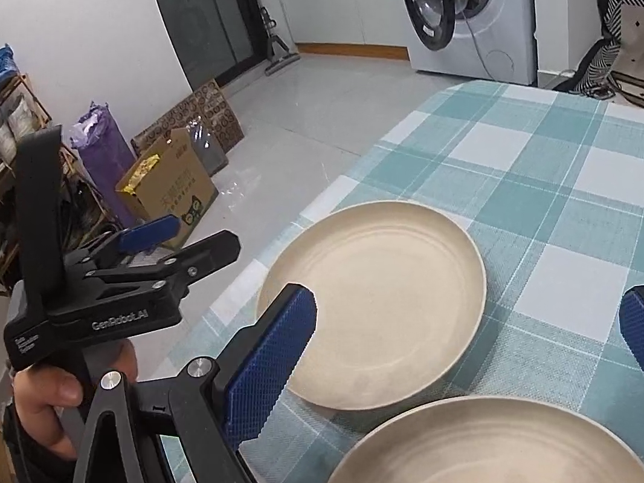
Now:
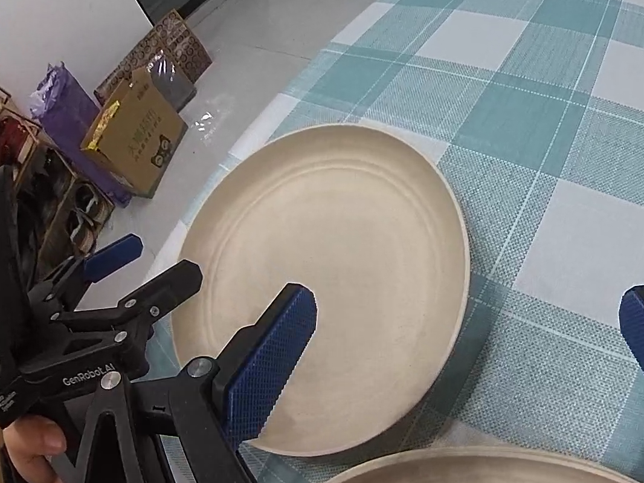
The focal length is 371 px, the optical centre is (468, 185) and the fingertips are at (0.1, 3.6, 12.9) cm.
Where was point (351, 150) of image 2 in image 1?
[403, 220]
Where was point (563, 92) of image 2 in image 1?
[554, 186]
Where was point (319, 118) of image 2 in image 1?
[376, 196]
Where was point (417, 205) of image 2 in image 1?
[450, 257]
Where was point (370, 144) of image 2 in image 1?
[418, 216]
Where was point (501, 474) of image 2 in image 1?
[502, 420]
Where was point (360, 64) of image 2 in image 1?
[406, 160]
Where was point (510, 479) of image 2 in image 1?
[508, 425]
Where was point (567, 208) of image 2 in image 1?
[551, 261]
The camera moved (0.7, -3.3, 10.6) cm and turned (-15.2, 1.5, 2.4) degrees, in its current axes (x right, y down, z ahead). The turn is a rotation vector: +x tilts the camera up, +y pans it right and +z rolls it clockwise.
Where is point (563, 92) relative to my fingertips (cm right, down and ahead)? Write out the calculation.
Same point in image 1: (554, 186)
Lens distortion: too large to triangulate
Estimated depth ≈ 25.6 cm
Right of the camera ≈ 6.9 cm
Down from the camera ≈ -6.8 cm
From the fingertips = (right, down, depth) - fingertips = (6.9, -6.8, 25.6) - (0.1, 3.6, 12.9) = (6.8, -10.4, 12.7) cm
Would the fingertips close on that exact spot? no
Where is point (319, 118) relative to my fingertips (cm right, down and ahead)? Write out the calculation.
Same point in image 1: (376, 196)
Lens distortion: too large to triangulate
Estimated depth ≈ 27.8 cm
Right of the camera ≈ -12.0 cm
Down from the camera ≈ -5.4 cm
From the fingertips = (right, down, depth) - fingertips = (-12.0, -5.4, 27.8) - (0.1, 3.6, 12.9) = (-12.1, -9.0, 14.9) cm
Would the fingertips close on that exact spot? no
